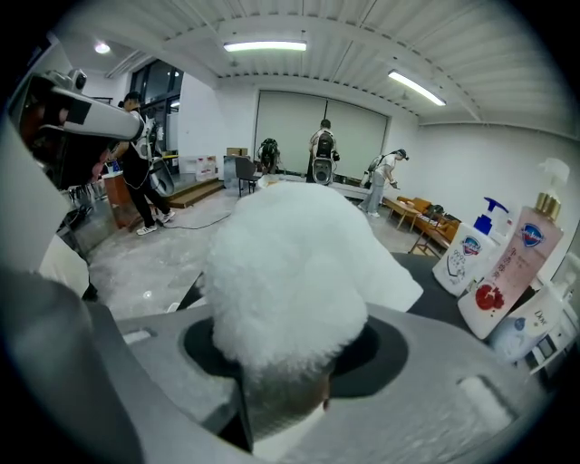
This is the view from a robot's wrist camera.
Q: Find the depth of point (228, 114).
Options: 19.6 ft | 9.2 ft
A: 9.2 ft
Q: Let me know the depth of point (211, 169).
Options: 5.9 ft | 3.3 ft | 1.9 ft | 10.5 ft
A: 10.5 ft
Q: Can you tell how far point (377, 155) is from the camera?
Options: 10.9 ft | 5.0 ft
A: 10.9 ft
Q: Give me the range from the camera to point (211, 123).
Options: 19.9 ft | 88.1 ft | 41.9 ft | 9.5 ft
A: 9.5 ft
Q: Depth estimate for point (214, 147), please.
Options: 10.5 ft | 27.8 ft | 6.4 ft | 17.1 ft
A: 10.5 ft
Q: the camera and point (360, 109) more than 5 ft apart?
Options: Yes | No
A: Yes
